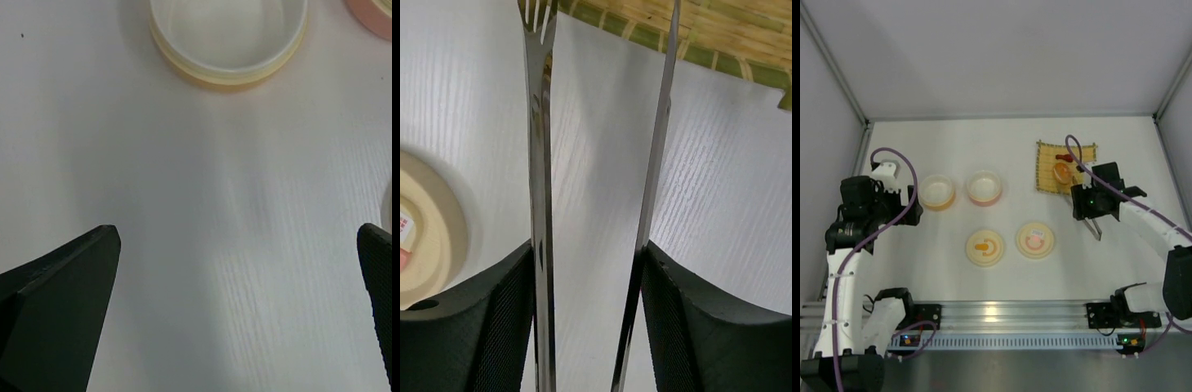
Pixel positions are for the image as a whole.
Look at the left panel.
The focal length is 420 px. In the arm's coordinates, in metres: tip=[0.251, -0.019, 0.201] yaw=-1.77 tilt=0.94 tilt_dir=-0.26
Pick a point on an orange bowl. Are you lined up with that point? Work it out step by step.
Orange bowl: pixel (228, 4)
Where the gripper would land if lowered straight down: (219, 219)
Gap right in the picture: about 0.007 m
Gap up in the picture: about 0.171 m
Picture right, in the arm's axes = (cos(yaw), sin(yaw)) = (cos(-1.77), sin(-1.77)) = (-0.198, -0.980)
Picture up, in the arm's axes = (-sin(yaw), cos(yaw)) = (0.980, -0.198)
Move = gap right * picture right + gap up * picture up = 0.007 * (-0.198, -0.980) + 0.171 * (0.980, -0.198) = (0.166, -0.041) m
Goal = tip + move = (0.251, -0.019) + (0.166, -0.041) = (0.417, -0.060) m
Length of the move = sqrt(0.166^2 + (-0.041)^2) = 0.171 m
Lined up (within 0.02 m)? 0.171 >= 0.02, so no
